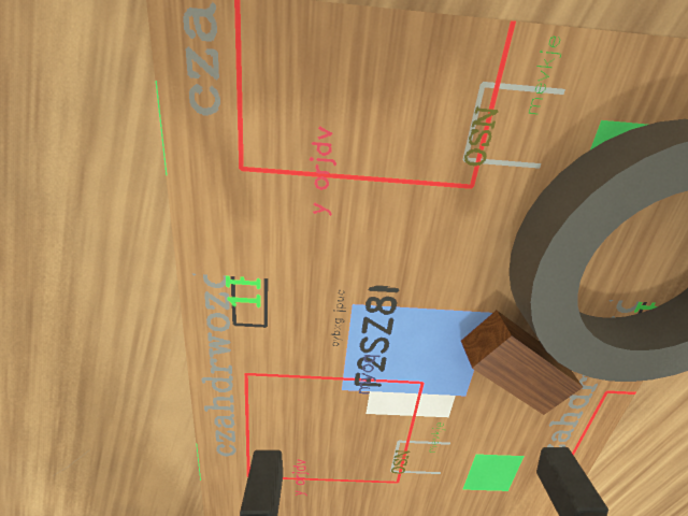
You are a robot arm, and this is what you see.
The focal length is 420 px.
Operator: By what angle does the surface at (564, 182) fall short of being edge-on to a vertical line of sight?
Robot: 0°
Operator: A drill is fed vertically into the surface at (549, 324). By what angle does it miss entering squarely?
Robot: 0°
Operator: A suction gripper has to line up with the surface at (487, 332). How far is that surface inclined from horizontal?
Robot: 90°
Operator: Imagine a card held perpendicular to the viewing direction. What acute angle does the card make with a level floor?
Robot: 29°
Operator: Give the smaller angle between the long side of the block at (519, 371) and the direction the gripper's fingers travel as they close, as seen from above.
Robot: 39°
